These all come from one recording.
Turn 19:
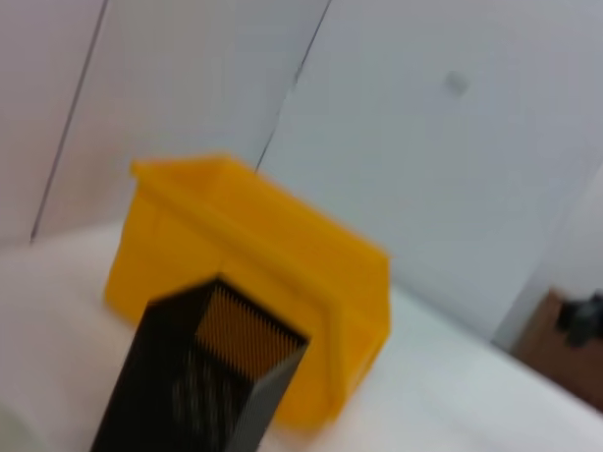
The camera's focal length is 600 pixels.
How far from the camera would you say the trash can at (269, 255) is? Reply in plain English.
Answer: Depth: 41.2cm.
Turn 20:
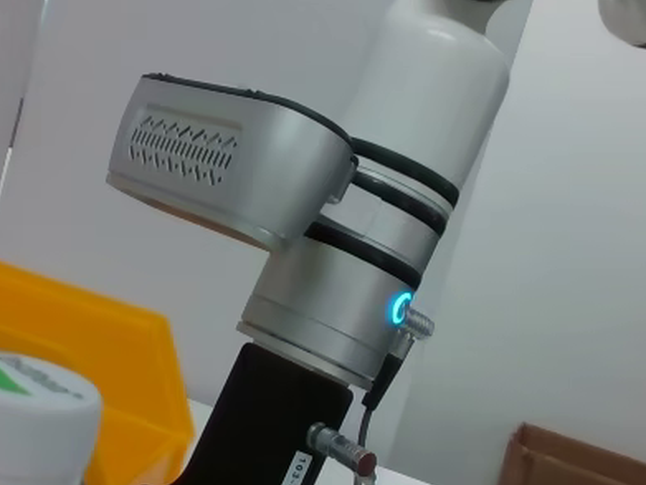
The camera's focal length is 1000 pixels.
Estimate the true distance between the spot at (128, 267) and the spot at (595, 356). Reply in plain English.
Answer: It's about 197.1cm.
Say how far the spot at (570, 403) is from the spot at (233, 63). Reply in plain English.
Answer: They're about 200.8cm apart.
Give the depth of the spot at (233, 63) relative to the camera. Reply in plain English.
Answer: Approximately 85.6cm.
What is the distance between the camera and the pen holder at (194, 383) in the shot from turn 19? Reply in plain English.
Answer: The camera is 30.3cm from the pen holder at (194, 383) in the shot from turn 19.
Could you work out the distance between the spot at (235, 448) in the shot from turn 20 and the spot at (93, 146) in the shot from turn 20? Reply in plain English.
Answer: Straight line: 55.4cm.
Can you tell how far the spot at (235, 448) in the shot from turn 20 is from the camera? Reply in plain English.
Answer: 37.3cm from the camera.
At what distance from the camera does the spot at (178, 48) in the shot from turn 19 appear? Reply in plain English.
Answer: The depth is 54.9cm.
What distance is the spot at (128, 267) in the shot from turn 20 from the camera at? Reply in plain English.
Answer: Roughly 87.9cm from the viewpoint.
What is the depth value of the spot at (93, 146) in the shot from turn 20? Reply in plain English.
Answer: It's roughly 87.6cm from the lens.
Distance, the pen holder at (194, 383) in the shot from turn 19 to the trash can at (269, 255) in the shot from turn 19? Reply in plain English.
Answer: Looks like 12.8cm.
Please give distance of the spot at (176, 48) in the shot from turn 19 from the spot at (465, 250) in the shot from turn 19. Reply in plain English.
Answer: I'd say 46.0cm.
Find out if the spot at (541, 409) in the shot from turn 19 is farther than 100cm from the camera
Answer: No
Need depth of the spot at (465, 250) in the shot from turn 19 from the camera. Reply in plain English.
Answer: I'd say 80.1cm.
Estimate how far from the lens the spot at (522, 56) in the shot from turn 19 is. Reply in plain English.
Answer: 73.4cm, roughly.
